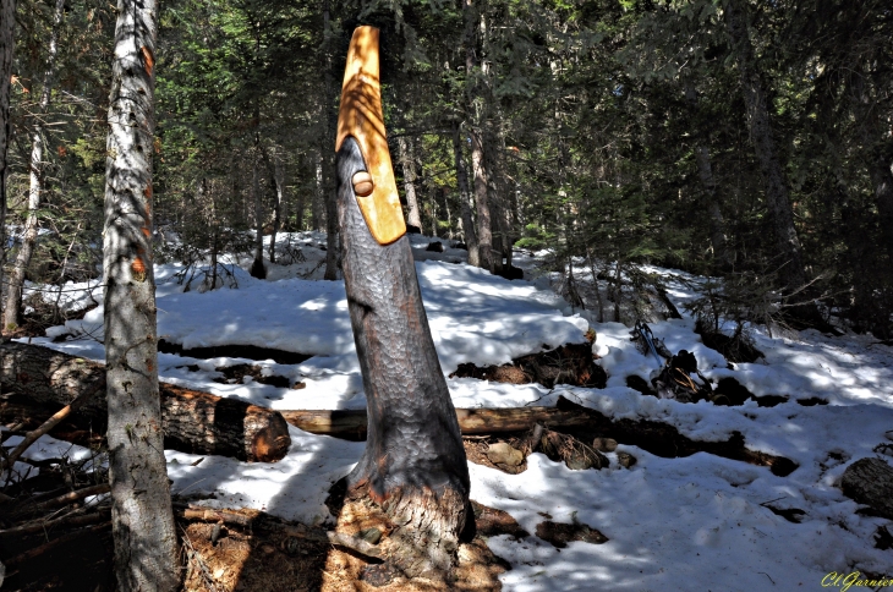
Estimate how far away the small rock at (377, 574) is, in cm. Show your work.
Edges: (359, 577), (397, 573)
Real size: about 26.9 cm
Size in pixels = sqrt((397 - 359)^2 + (577 - 573)^2) = 38 px
Focal length: about 490 px
Distance from the camera = focal length * real size / size in pixels = 490 * 26.9 / 38 = 346.9 cm
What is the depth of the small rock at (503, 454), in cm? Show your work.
Edges: (486, 451), (523, 457)
Real size: about 41.1 cm
Size in pixels = sqrt((523 - 486)^2 + (457 - 451)^2) = 37 px
Distance from the camera = focal length * real size / size in pixels = 490 * 41.1 / 37 = 544.3 cm
